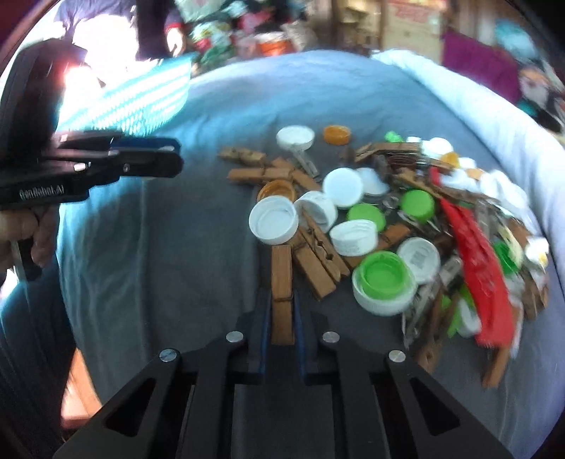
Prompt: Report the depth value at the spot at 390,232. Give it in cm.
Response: Approximately 15 cm.

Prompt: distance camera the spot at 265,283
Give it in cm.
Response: That's 14 cm.

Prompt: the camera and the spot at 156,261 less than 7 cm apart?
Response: No.

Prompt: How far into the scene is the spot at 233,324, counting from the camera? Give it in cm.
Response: 12 cm or so.

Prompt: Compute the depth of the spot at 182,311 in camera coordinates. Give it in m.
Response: Looks like 0.13 m.

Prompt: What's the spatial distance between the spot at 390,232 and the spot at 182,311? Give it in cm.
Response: Roughly 16 cm.

